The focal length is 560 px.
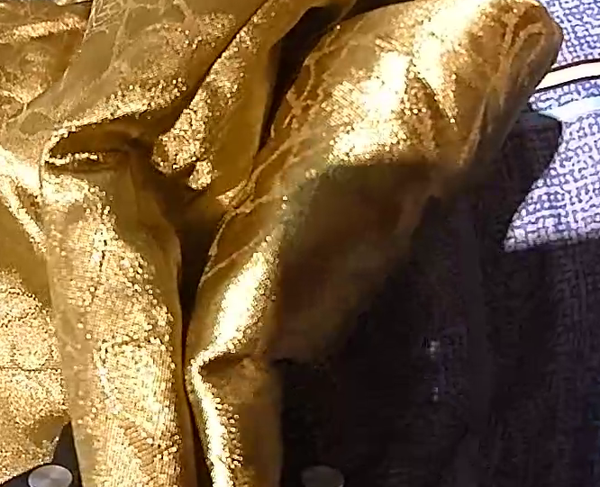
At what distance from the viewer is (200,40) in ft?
0.320

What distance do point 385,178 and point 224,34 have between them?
40mm

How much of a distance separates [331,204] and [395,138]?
0.056 ft

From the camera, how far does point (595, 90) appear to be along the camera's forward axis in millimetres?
176

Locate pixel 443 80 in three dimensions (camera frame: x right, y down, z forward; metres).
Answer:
(0.028, -0.030, 0.099)

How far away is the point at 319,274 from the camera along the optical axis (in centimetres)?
9.7

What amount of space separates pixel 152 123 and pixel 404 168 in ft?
0.152

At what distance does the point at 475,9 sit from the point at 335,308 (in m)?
0.066

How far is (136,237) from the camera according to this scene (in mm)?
87

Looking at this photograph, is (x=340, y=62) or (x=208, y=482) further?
(x=340, y=62)

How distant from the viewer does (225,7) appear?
0.325 ft

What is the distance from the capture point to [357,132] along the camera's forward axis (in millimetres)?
97

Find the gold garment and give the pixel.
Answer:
(21, 224)

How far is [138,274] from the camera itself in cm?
8.4

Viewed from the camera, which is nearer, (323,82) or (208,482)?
(208,482)

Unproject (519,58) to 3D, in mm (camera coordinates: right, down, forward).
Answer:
(48, -38, 106)

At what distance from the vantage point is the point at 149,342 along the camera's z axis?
81mm
